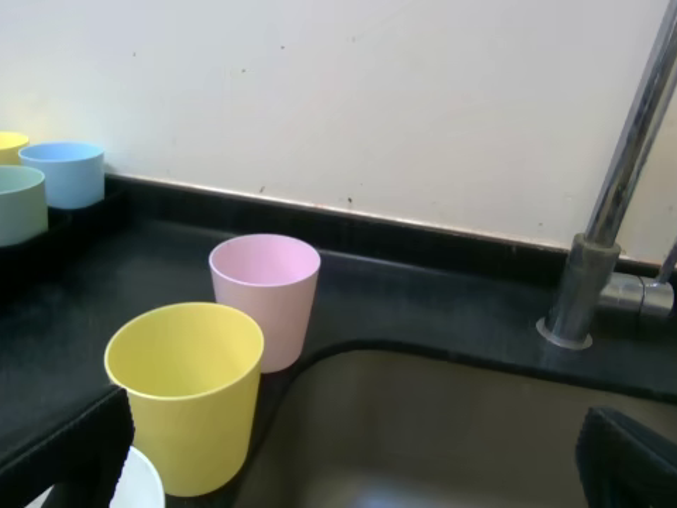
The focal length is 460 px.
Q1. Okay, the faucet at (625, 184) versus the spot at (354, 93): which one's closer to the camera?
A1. the faucet at (625, 184)

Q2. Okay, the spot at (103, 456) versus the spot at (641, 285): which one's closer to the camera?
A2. the spot at (103, 456)

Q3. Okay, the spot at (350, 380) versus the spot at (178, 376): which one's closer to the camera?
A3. the spot at (178, 376)

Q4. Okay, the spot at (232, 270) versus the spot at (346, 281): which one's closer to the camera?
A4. the spot at (232, 270)

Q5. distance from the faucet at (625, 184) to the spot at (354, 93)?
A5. 26.1 cm

